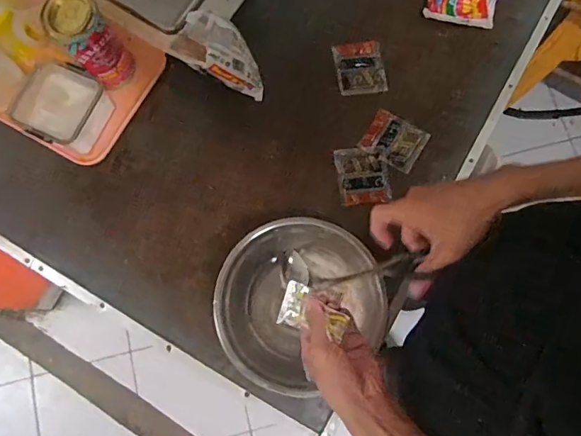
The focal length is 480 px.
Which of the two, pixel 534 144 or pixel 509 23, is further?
pixel 534 144

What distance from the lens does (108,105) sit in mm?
714

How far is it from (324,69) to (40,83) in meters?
0.417

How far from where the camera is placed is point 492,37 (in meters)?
0.737

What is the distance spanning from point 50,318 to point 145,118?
1032mm

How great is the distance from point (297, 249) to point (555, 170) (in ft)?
1.114

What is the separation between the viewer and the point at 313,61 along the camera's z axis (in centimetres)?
73.8

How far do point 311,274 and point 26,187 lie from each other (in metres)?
0.438

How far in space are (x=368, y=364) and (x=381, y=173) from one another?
0.954ft

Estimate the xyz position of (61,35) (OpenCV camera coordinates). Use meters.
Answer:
(-0.293, -0.234, 0.600)

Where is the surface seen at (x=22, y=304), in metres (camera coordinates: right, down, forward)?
(-0.719, 0.229, 1.280)

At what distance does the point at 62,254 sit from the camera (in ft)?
2.231

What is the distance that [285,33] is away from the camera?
28.74 inches

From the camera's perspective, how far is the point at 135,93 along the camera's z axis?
72.5 centimetres

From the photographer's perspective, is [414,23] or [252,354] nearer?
[252,354]

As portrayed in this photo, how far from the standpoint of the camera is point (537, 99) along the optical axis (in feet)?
5.045

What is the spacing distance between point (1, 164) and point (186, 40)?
339 millimetres

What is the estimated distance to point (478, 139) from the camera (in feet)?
2.367

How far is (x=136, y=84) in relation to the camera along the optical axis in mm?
728

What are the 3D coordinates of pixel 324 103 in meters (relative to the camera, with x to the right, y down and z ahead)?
(0.052, -0.178, 0.727)

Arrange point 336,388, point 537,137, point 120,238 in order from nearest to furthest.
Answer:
point 336,388, point 120,238, point 537,137

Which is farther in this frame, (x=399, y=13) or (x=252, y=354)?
(x=399, y=13)

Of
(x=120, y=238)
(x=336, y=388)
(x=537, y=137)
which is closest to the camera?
(x=336, y=388)
